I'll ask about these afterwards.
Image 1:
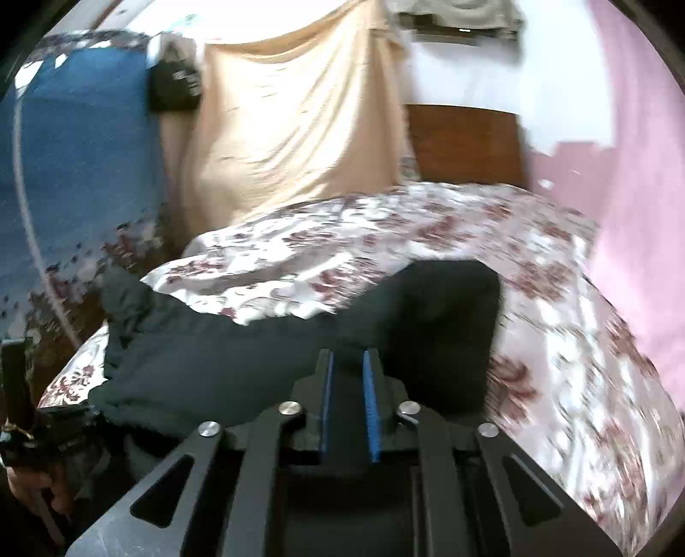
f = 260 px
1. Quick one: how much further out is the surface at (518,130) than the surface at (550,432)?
Approximately 91.8 centimetres.
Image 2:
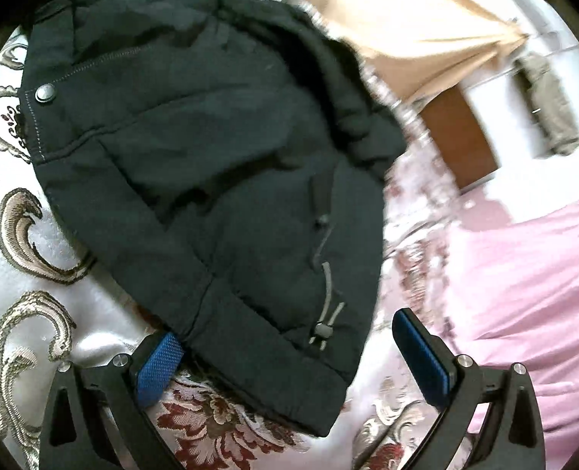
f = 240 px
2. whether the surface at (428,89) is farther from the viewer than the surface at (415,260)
yes
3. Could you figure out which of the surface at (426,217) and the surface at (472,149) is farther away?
It would be the surface at (472,149).
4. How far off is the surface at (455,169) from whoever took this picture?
The surface at (455,169) sits about 145.4 centimetres away.
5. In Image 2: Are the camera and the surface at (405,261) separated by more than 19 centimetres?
yes
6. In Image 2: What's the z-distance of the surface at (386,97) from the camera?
Around 103.0 centimetres.
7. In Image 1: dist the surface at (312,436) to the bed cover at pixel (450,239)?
Looks like 65.2 centimetres.
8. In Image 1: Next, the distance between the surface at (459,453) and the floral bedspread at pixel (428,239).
Best guess: 63.2 centimetres.
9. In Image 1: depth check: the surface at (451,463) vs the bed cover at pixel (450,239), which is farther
That's the bed cover at pixel (450,239).
